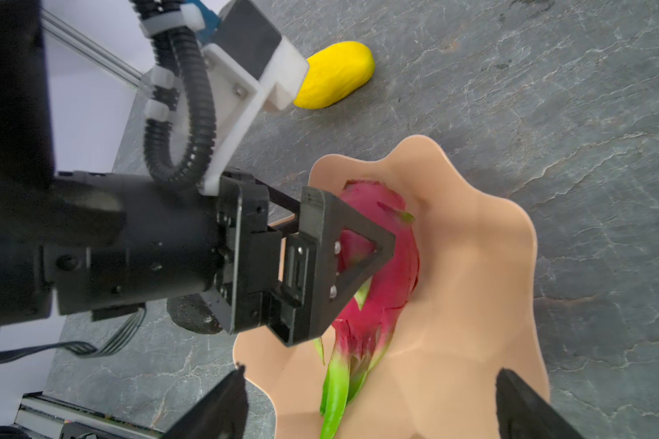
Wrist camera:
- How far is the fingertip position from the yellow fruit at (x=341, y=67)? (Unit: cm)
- roughly 32.7 cm
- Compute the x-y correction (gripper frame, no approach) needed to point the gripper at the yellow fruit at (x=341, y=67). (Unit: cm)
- It's 2.9 cm left and 8.6 cm up in the gripper's frame.
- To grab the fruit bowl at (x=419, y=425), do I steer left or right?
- Hmm, right.
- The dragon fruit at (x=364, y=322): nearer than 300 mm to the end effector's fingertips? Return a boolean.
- true
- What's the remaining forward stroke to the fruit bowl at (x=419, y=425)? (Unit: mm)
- 63 mm or so.
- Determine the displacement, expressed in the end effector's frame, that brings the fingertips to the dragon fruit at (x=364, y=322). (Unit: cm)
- The hand-frame displacement from the fingertips to the dragon fruit at (x=364, y=322) is 0.2 cm left, 6.2 cm down and 8.9 cm forward.
